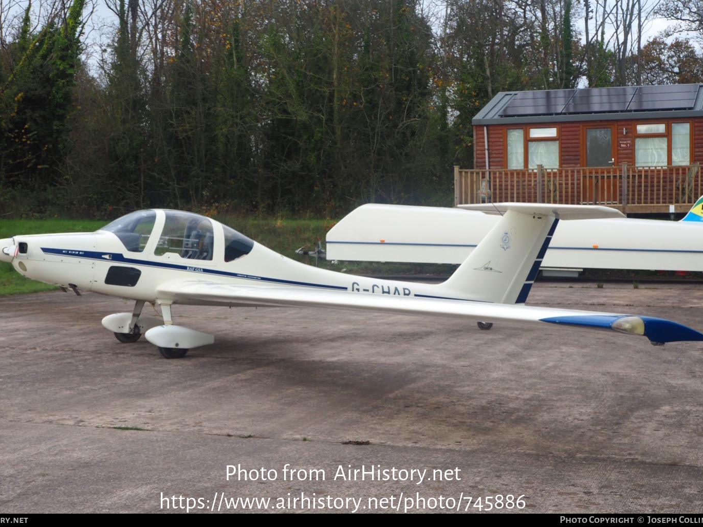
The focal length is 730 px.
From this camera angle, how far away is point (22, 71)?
2922cm

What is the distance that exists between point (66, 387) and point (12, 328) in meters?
4.43

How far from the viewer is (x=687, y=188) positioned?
63.5 feet

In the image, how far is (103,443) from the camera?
5.12 m

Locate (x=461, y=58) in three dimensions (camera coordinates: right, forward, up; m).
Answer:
(4.78, 31.54, 8.91)

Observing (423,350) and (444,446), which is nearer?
(444,446)

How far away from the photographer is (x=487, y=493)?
4.19m

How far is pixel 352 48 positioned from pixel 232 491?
27.1m

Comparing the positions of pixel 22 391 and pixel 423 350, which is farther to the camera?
pixel 423 350

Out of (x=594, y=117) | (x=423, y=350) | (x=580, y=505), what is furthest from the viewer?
(x=594, y=117)

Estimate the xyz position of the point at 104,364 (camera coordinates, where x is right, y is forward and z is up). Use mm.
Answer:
(-2740, 8014, -1126)

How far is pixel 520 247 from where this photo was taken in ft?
29.0

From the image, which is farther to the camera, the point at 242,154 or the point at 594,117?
the point at 242,154

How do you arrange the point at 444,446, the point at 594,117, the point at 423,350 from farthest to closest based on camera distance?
the point at 594,117, the point at 423,350, the point at 444,446

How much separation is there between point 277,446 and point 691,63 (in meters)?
38.9

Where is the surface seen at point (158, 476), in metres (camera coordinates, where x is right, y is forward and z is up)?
(-1.18, 4.40, -1.30)

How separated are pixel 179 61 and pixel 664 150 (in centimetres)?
1869

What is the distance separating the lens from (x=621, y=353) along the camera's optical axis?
8923 millimetres

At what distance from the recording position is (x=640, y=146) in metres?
21.6

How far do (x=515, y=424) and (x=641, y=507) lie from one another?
6.02 ft

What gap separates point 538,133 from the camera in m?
22.3

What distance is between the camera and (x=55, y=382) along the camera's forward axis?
7.11 meters

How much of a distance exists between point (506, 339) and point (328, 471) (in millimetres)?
5832
